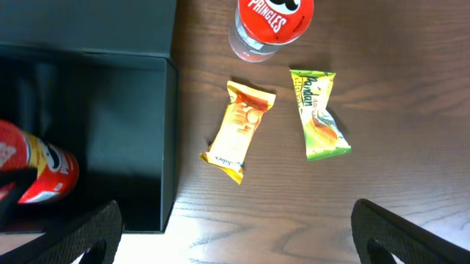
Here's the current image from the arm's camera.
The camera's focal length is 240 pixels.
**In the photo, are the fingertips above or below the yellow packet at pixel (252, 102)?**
Below.

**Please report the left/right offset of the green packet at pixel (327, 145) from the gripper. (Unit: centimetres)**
12.1 cm to the right.

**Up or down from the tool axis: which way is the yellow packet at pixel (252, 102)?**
Down.

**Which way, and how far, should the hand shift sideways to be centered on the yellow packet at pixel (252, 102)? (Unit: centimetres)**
2.3 cm to the right.

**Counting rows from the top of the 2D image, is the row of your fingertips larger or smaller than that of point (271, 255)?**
Smaller.

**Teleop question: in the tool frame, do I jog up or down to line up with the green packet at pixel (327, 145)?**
Down.

